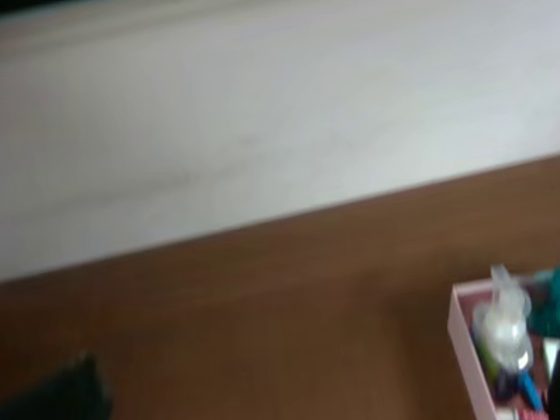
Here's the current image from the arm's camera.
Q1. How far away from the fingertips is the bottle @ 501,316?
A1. ~0.412 metres

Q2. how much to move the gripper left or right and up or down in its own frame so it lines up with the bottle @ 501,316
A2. 0.172 metres right; 0.225 metres down

